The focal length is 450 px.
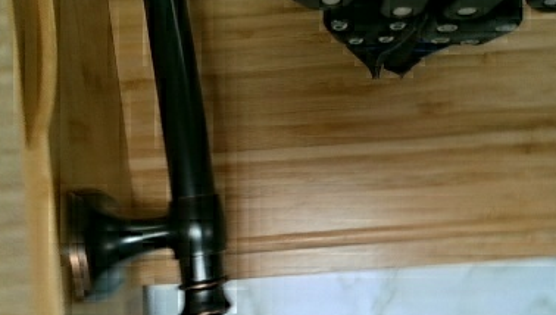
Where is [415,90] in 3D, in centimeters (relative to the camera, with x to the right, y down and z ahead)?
(8.8, -4.3, 28.9)

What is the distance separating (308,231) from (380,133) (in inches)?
3.05

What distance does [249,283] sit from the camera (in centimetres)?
29.1

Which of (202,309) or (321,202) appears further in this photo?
(321,202)

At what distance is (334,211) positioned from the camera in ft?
0.93

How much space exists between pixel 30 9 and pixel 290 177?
0.540ft

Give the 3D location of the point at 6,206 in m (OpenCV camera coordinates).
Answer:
(-0.172, 0.031, 0.297)

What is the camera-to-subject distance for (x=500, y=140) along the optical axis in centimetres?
28.1

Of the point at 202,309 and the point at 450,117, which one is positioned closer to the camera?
the point at 202,309

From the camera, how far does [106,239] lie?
212mm

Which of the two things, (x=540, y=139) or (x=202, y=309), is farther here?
(x=540, y=139)

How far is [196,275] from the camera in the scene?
0.22m

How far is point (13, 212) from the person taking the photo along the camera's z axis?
0.30 meters

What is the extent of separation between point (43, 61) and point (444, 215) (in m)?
0.24

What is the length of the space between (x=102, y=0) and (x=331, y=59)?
0.502ft

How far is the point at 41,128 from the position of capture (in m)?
0.20

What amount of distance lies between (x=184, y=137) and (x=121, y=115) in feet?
0.28

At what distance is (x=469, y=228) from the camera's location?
0.909ft

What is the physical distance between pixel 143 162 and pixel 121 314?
0.300 ft

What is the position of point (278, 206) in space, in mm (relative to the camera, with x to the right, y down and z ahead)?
(0, 31, 286)

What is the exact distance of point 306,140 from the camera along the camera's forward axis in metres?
0.29
